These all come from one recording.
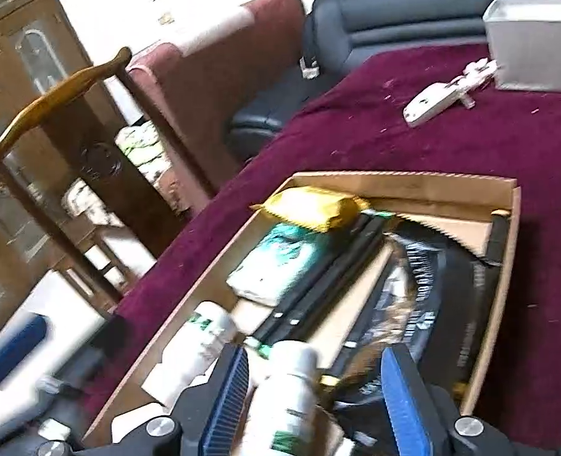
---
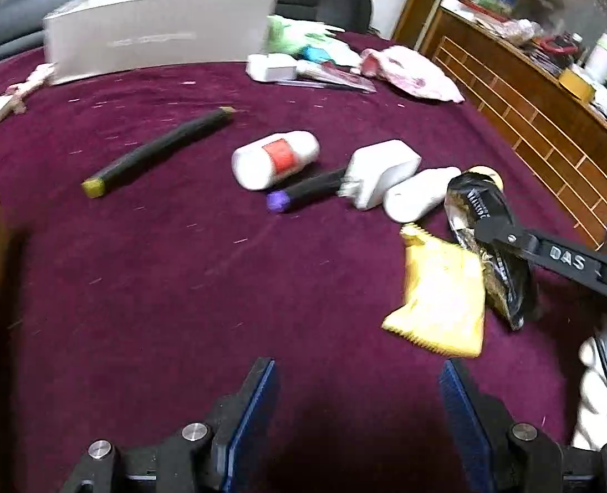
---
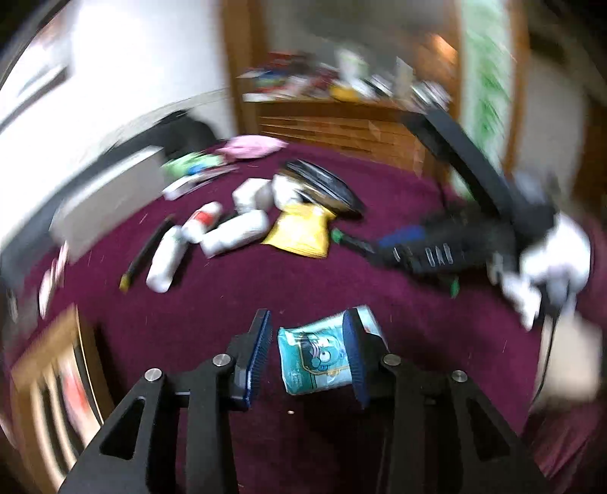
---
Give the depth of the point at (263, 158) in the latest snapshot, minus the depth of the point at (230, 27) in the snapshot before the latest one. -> 166 mm
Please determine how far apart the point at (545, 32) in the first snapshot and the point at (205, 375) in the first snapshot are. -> approximately 474 mm
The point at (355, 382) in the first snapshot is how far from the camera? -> approximately 158 mm
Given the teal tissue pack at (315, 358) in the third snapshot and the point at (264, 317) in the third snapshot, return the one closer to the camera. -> the point at (264, 317) in the third snapshot
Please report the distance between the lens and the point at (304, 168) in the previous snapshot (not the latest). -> approximately 259 mm
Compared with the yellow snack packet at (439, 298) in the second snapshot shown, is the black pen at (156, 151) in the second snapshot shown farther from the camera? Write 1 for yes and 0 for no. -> 1
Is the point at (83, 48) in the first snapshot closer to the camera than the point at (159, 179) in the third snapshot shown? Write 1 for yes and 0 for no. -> 0
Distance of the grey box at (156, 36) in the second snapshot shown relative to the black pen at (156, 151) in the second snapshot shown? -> approximately 202 mm
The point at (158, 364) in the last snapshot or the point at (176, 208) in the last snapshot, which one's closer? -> the point at (158, 364) in the last snapshot
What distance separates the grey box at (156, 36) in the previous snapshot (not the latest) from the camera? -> approximately 319 mm
